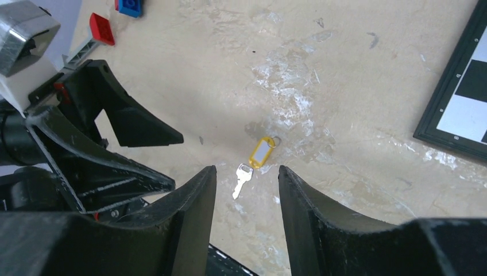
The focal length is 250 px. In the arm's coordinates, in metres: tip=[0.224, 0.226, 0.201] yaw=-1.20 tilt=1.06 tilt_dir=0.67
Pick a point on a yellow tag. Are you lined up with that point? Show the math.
Yellow tag: at (266, 145)
Where the gripper would land if lowered straight down: (315, 184)
Offset right in the picture ≈ -0.063 m
Offset up in the picture ≈ 0.053 m
Picture right, in the arm's axes = (cos(yaw), sin(yaw)) = (cos(-1.20), sin(-1.20)) = (0.362, -0.932)
Picture up, in the arm's axes = (-sin(yaw), cos(yaw)) = (0.932, 0.362)
Move = offset right × picture right + offset up × picture up = -0.063 × (0.362, -0.932) + 0.053 × (0.932, 0.362) = (0.027, 0.078) m
New position = tip + move = (0.224, 0.226) + (0.027, 0.078) = (0.251, 0.304) m
Distance to move = √(0.027² + 0.078²) = 0.083 m
Lined up (within 0.02 m)? 0.083 ≥ 0.02, so no
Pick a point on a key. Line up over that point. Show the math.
Key: at (244, 171)
Where the gripper would land if lowered straight down: (315, 184)
Offset right in the picture ≈ -0.100 m
Offset up in the picture ≈ 0.019 m
Picture right, in the arm's axes = (cos(yaw), sin(yaw)) = (cos(-1.20), sin(-1.20)) = (0.362, -0.932)
Picture up, in the arm's axes = (-sin(yaw), cos(yaw)) = (0.932, 0.362)
Move = offset right × picture right + offset up × picture up = -0.100 × (0.362, -0.932) + 0.019 × (0.932, 0.362) = (-0.018, 0.100) m
New position = tip + move = (0.224, 0.226) + (-0.018, 0.100) = (0.206, 0.326) m
Distance to move = √((-0.018)² + 0.100²) = 0.102 m
Lined up before moving (within 0.02 m)? 0.102 ≥ 0.02, so no
